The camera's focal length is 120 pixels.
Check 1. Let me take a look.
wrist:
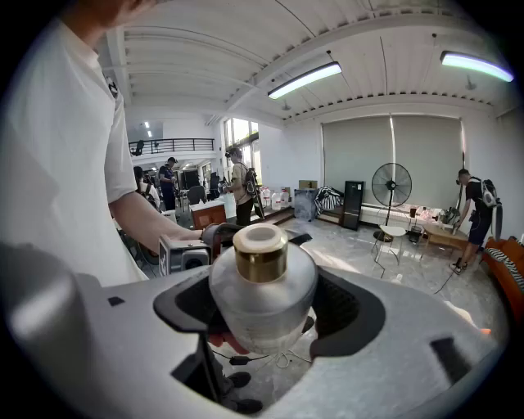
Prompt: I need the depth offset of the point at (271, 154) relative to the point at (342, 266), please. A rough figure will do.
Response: 10 feet

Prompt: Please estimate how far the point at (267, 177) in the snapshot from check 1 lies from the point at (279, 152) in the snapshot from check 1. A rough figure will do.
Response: 3 feet

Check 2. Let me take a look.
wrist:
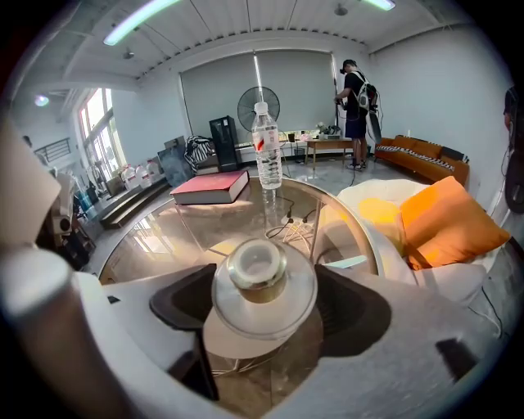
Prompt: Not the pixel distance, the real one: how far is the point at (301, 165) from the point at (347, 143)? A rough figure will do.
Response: 3 feet

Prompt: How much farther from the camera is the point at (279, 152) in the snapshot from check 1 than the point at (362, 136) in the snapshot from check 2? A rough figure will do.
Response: 9 feet

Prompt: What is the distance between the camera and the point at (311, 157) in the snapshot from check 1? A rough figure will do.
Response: 11 feet

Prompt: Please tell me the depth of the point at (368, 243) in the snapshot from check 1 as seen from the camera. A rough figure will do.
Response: 6 feet

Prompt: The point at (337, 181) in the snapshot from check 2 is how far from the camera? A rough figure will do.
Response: 5 feet

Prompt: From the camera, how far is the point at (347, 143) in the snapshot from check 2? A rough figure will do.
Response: 5 feet

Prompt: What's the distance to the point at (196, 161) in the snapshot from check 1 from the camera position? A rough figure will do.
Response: 26 feet

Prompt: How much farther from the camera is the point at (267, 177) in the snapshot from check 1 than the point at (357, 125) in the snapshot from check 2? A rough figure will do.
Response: 12 feet

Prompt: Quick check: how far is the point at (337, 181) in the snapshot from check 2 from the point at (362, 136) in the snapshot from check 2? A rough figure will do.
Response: 3 feet

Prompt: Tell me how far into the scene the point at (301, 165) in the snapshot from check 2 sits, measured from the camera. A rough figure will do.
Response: 7 feet

